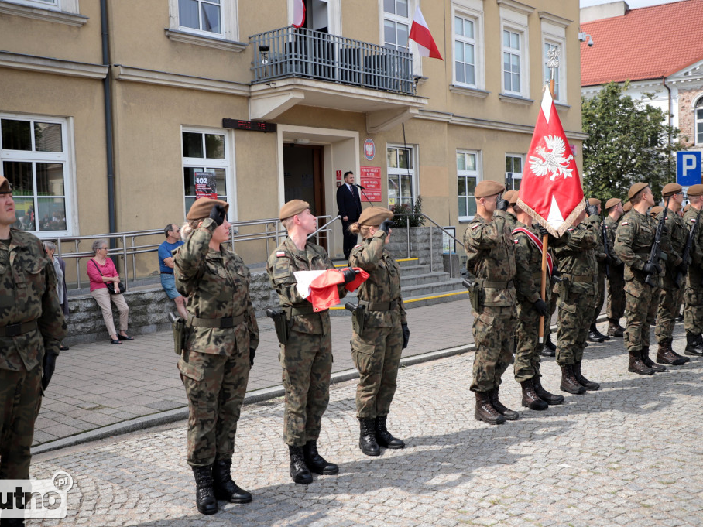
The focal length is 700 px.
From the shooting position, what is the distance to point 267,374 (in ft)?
27.1

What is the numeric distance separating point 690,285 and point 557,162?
3.32m

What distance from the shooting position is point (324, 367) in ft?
16.7

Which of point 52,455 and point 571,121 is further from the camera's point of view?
point 571,121

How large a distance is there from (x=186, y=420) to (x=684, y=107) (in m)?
39.3

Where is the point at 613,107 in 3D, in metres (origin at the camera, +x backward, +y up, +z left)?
(-30.45, 6.73, -11.32)

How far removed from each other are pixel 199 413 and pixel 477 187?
137 inches

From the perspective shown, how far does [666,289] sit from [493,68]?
13026mm

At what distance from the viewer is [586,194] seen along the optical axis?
100 ft

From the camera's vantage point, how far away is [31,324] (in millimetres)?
3991

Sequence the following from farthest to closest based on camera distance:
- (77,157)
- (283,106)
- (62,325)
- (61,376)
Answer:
(283,106), (77,157), (61,376), (62,325)

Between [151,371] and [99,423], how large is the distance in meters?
2.18

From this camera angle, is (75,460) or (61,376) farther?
(61,376)

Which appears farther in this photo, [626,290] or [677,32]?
[677,32]

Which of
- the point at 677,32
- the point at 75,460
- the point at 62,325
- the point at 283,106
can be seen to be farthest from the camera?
the point at 677,32

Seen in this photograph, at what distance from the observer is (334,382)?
804 cm

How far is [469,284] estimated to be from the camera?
664 cm

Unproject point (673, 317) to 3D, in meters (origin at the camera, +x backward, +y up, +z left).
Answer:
(-8.81, -0.68, -4.01)

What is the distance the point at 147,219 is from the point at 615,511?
10.2 m

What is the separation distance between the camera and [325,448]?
5591 mm

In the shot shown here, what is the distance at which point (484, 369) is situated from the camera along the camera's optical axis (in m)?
6.22

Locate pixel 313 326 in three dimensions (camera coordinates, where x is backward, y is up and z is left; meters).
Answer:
(-4.98, -0.45, 0.27)

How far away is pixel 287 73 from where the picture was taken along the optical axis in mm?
13696
